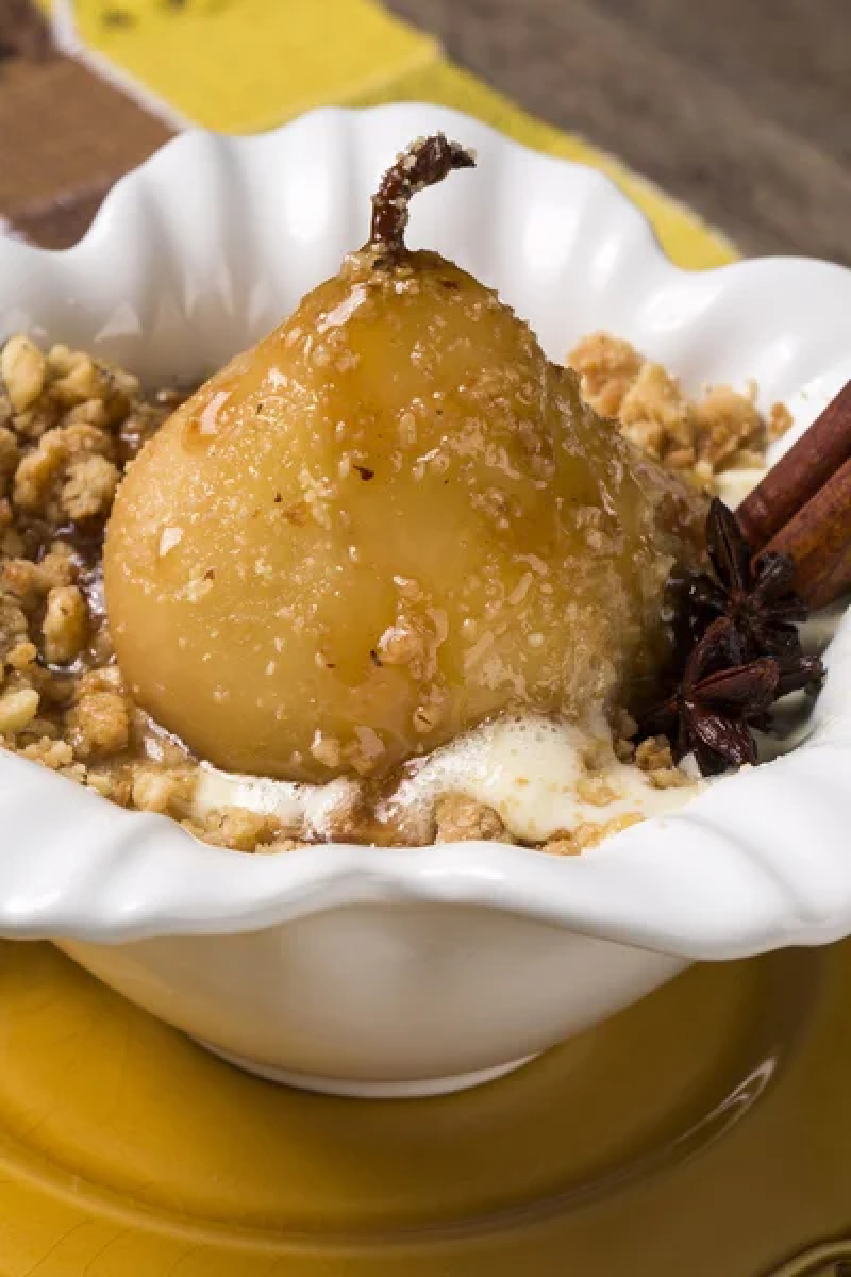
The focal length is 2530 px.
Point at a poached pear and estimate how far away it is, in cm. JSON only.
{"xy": [386, 526], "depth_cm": 29.6}
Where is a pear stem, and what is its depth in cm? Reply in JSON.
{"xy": [409, 184], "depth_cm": 29.1}
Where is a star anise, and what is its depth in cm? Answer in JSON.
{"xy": [743, 592], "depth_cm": 32.2}
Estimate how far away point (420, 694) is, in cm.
29.9
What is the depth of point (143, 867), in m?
0.256
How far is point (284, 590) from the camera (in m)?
0.299
